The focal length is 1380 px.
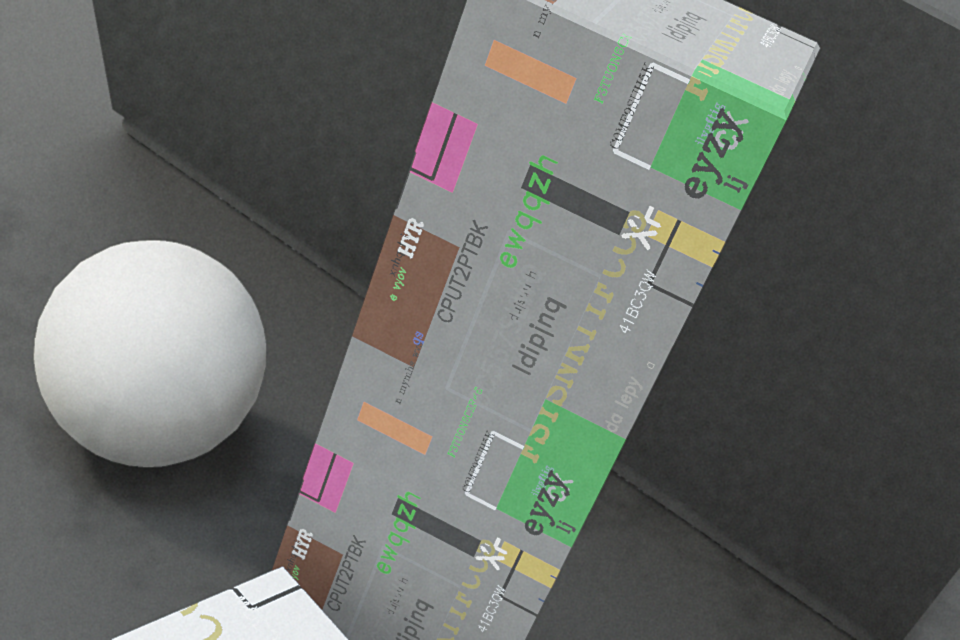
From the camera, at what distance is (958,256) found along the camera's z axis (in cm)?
28.1

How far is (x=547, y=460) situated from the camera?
223mm

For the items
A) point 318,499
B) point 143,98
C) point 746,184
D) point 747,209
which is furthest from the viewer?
point 143,98

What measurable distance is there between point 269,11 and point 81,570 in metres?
0.161

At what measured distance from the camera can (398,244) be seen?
0.215 meters

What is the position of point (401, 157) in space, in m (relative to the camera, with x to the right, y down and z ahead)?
(-0.022, -0.046, 0.387)

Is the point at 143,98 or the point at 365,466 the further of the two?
the point at 143,98

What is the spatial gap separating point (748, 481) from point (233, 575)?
141 mm

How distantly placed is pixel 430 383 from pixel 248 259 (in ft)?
0.770

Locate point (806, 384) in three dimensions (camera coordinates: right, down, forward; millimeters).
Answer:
(80, 16, 336)

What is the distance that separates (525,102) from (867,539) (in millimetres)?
207

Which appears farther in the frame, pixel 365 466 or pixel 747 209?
pixel 747 209

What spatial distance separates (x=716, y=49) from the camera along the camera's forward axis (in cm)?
19.7

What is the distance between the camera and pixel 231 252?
44.8 centimetres

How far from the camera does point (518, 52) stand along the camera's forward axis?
19.4 cm

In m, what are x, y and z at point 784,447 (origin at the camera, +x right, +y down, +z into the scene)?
(0.079, 0.033, 0.358)

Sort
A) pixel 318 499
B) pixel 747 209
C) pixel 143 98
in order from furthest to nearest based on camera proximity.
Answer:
pixel 143 98
pixel 747 209
pixel 318 499

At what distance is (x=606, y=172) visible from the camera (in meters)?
0.198

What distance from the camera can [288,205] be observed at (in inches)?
17.50

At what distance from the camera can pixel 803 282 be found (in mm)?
315

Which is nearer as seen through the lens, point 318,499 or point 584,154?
point 584,154

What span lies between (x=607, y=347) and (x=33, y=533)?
17.6cm

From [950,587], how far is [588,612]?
13.3 cm
